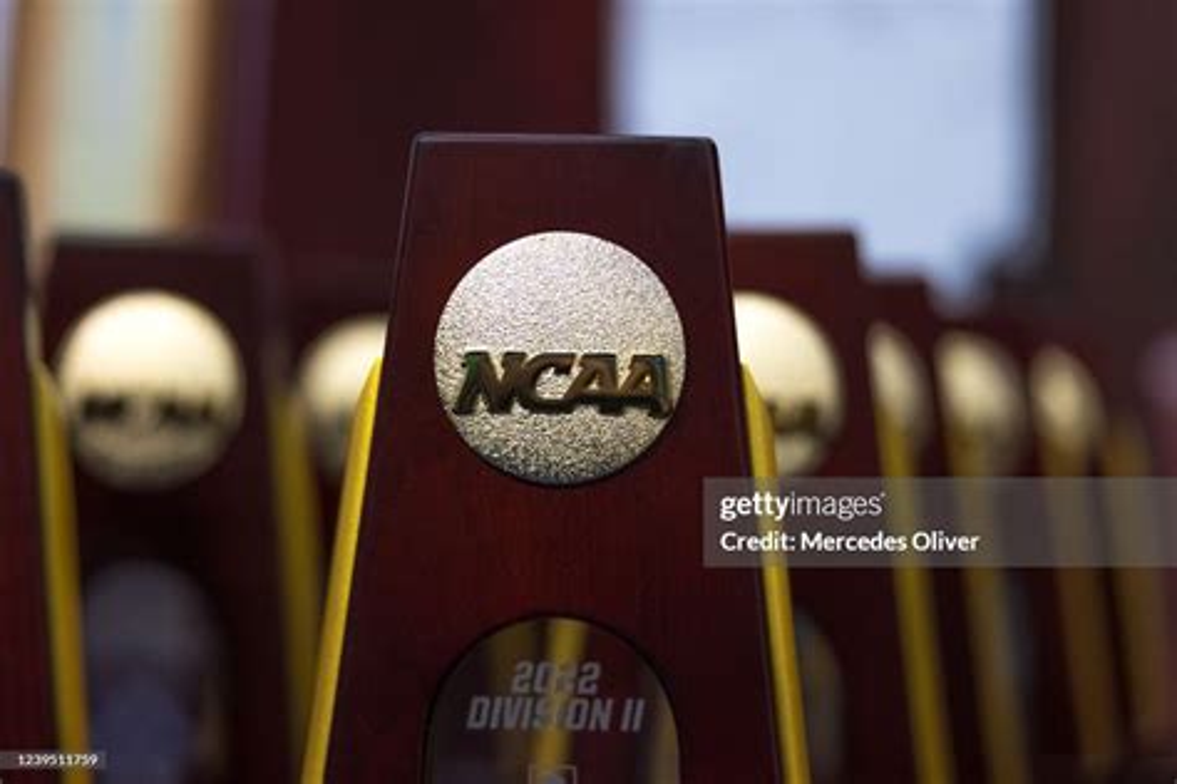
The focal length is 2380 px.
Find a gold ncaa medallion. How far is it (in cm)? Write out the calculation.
Pixel: (559, 358)
Edges: (515, 475), (607, 241)
Size in the image = sqrt((607 - 515)^2 + (475 - 241)^2) = 251 px
Real size ≈ 7.5 cm
Depth = focal length * real size / size in the image = 2380 * 7.5 / 251 = 71.1 cm
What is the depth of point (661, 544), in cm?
71.2
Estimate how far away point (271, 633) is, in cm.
90.7
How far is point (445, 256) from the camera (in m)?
0.71
